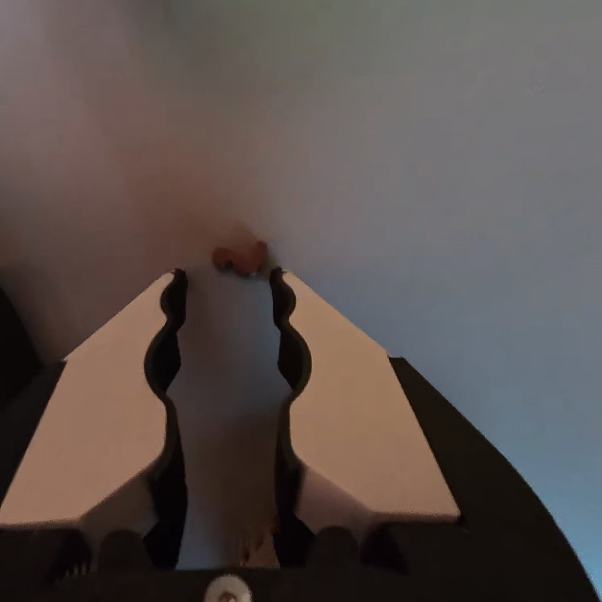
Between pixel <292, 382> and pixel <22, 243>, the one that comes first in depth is pixel <292, 382>.
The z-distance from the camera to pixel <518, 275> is 17.3 cm.
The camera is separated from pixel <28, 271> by 14.1 cm.
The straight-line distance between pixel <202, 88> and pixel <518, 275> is 13.7 cm.
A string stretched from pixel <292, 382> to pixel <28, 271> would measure 10.8 cm.
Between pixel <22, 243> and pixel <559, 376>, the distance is 20.6 cm.
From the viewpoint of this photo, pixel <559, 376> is 17.4 cm away.
